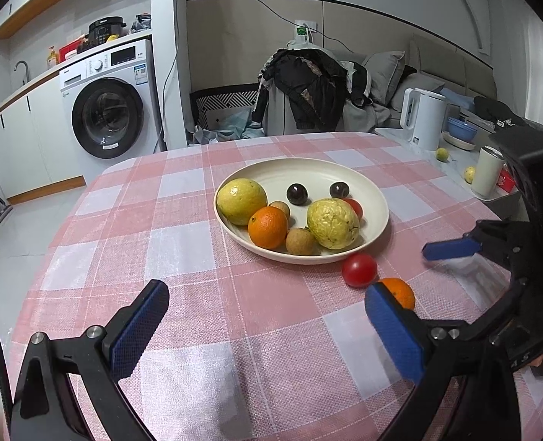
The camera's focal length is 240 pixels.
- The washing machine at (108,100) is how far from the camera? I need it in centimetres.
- 116.8cm.
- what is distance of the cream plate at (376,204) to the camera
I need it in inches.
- 12.7in.
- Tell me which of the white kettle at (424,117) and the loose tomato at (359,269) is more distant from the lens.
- The white kettle.
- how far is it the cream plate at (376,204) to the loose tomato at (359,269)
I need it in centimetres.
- 14.0cm.
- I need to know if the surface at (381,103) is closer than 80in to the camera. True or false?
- True.
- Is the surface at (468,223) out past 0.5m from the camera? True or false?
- False.
